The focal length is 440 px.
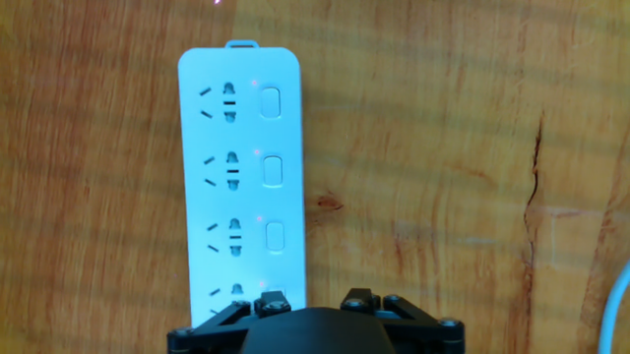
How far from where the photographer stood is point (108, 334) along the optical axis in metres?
0.32

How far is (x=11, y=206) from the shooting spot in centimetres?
31.0

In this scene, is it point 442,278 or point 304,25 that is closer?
point 304,25

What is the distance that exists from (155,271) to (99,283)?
4.0 cm

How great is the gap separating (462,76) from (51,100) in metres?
0.28

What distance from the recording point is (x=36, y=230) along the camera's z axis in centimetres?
31.2

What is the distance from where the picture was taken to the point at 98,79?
0.30 meters

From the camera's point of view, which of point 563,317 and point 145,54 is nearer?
point 145,54

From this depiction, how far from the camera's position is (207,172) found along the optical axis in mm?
280

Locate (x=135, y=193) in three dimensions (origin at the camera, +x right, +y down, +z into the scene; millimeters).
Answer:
(-128, 7, 310)

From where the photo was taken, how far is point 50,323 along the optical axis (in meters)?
0.32

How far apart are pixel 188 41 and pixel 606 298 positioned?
0.35 m

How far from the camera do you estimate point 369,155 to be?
31.0 centimetres

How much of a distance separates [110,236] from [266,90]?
0.15 metres

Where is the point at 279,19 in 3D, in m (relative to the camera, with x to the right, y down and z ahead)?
(-0.027, -0.110, 0.299)

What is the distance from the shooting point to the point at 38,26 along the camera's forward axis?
0.30 m

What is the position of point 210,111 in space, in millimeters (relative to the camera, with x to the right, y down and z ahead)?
(-67, -44, 276)

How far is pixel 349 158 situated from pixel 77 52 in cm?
19.7

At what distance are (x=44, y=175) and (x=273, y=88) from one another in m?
0.17

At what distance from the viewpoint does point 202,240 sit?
285mm
